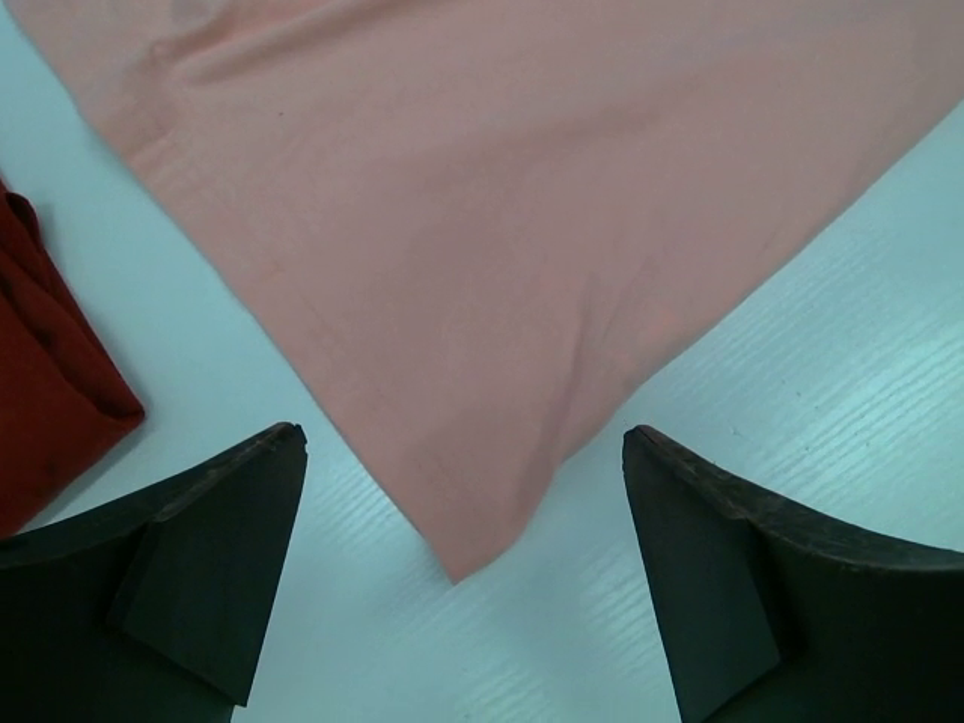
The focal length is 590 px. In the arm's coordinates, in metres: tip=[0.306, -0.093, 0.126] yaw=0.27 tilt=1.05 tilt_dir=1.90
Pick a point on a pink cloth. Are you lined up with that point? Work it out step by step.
Pink cloth: at (479, 210)
Where the gripper would land if lowered vertically: (501, 447)
Gap right in the picture ~ -0.008 m
Gap up in the picture ~ 0.109 m
Picture right, in the arm's axes = (cos(yaw), sin(yaw)) = (cos(0.27), sin(0.27)) = (0.964, 0.267)
Picture up, in the arm's axes = (-sin(yaw), cos(yaw)) = (-0.267, 0.964)
Move = gap right * picture right + gap up * picture up = -0.008 * (0.964, 0.267) + 0.109 * (-0.267, 0.964) = (-0.037, 0.103) m
Goal = tip + move = (0.306, -0.093) + (-0.037, 0.103) = (0.269, 0.010) m
Distance to move = sqrt((-0.037)**2 + 0.103**2) = 0.109 m
Lined up (within 0.02 m)? 0.109 >= 0.02, so no
